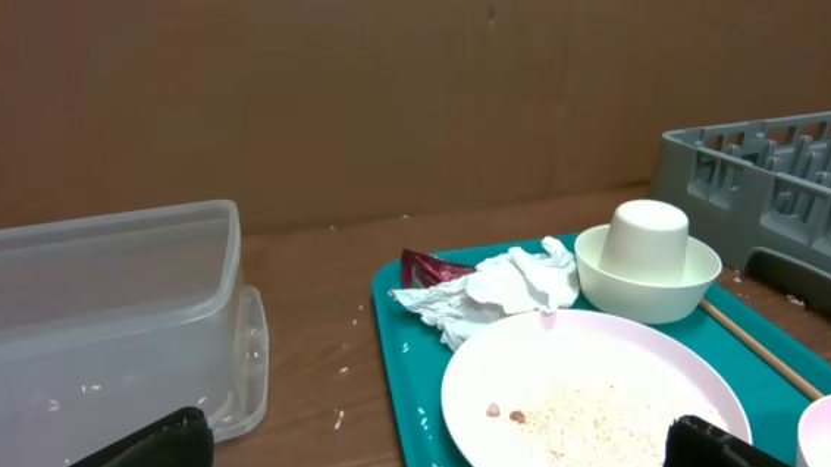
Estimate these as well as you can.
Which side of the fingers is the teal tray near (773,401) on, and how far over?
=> Estimate: 22.7cm right.
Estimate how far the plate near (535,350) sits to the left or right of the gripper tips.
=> 7.3cm right or so.
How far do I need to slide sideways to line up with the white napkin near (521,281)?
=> 7.1cm right, approximately.
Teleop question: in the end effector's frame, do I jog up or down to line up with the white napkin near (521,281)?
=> It's down in the gripper's frame.
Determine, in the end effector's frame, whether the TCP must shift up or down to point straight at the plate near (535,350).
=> Move down.
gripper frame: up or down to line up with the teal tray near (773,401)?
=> You'd move down.
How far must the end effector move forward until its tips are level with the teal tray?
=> Approx. 17.8cm.
